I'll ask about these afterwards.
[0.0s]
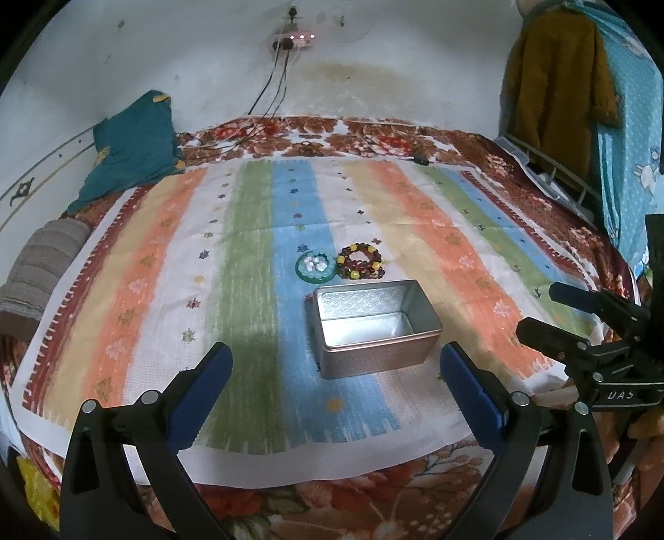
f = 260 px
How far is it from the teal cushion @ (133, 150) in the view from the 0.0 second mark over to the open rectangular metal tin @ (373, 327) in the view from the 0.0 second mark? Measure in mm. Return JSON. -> {"answer_mm": 993}
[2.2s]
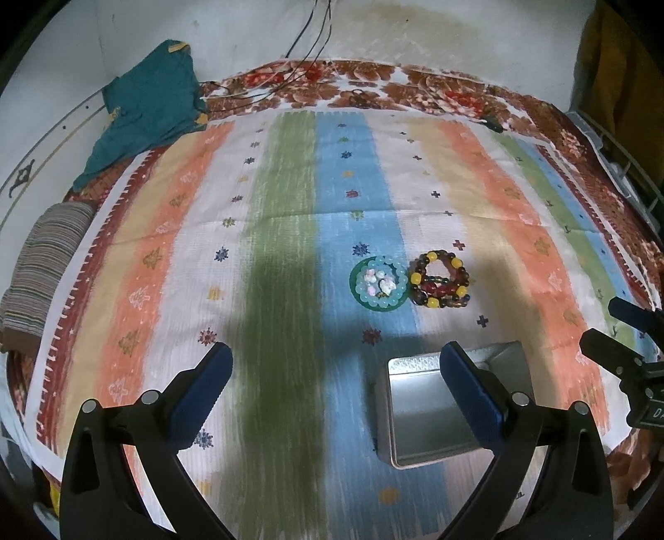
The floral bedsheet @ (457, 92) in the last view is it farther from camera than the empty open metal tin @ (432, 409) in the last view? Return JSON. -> {"answer": true}
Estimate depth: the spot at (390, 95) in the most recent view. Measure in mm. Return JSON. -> {"answer_mm": 628}
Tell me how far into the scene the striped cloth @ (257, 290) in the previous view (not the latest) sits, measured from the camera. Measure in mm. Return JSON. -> {"answer_mm": 382}
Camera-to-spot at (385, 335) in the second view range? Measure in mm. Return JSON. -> {"answer_mm": 273}
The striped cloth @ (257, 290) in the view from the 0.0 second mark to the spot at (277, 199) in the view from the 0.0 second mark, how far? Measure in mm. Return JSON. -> {"answer_mm": 294}
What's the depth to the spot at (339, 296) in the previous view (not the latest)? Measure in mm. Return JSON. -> {"answer_mm": 331}
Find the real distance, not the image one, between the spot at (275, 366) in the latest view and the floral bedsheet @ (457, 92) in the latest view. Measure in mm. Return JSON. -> {"answer_mm": 955}
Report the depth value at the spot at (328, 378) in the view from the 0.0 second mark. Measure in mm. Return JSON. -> {"answer_mm": 288}
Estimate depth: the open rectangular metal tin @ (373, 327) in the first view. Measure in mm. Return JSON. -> {"answer_mm": 352}
